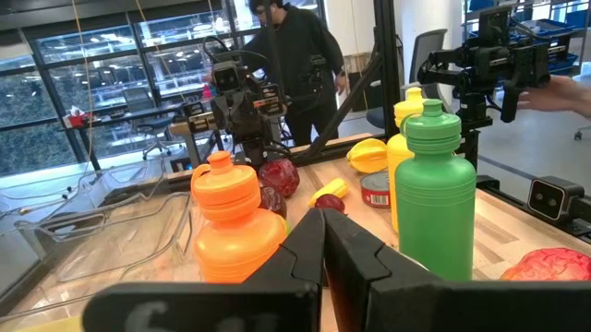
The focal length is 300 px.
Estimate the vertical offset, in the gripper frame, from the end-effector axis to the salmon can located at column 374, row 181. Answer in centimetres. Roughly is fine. down: 15 cm
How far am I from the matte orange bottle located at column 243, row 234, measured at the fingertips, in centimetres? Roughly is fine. roughly 13 cm
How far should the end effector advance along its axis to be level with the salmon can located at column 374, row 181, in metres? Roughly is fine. roughly 0.39 m
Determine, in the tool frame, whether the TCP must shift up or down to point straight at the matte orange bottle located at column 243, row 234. down
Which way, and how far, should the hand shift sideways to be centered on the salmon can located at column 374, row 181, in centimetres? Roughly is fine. right: 12 cm
